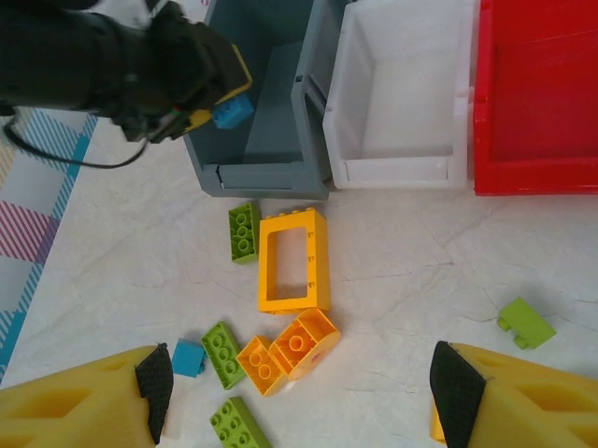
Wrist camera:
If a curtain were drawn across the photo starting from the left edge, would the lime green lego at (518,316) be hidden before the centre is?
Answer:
no
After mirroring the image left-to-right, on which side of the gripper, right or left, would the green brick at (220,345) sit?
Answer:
right
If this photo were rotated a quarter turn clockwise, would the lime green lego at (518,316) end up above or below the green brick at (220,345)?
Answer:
below
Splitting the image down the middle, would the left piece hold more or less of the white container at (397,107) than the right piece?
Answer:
less
